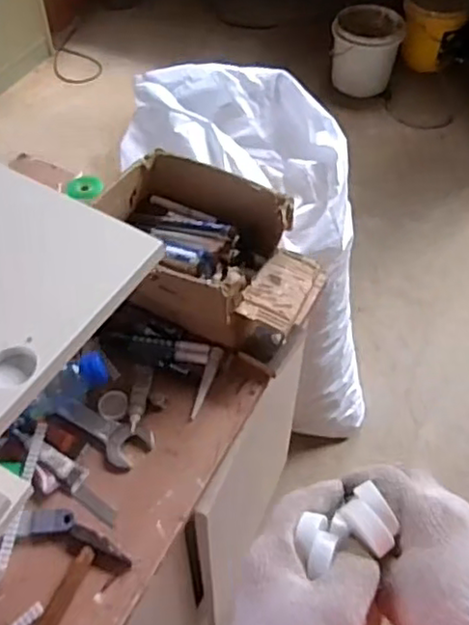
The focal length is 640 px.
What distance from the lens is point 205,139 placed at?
109.1 centimetres

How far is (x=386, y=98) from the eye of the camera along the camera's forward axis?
8.119ft

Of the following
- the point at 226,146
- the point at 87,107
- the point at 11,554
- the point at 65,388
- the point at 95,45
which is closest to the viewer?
the point at 11,554

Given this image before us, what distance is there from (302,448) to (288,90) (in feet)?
2.681

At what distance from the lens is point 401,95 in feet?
8.077

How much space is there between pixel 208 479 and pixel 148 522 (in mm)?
83

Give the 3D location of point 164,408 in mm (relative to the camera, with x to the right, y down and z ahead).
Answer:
(-89, 118, 821)

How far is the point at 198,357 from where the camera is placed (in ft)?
2.814

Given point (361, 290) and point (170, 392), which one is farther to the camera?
point (361, 290)

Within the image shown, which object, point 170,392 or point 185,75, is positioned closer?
point 170,392

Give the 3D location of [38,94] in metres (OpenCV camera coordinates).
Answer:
(-0.761, -0.851, 2.394)

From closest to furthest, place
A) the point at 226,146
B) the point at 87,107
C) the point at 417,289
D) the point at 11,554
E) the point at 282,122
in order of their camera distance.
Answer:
the point at 11,554 < the point at 226,146 < the point at 282,122 < the point at 417,289 < the point at 87,107

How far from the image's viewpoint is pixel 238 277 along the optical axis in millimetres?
771

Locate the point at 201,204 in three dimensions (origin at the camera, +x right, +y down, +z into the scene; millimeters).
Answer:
(-48, -154, 894)

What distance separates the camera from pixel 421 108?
2.433 metres

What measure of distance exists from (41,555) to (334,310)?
700 millimetres

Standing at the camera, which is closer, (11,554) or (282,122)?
(11,554)

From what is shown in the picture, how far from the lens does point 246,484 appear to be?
4.330ft

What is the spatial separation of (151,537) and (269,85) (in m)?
0.830

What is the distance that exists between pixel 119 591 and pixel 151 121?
31.38 inches

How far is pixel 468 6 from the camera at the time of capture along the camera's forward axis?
244.9cm

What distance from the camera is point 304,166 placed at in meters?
1.129

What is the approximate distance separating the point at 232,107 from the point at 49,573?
849 millimetres
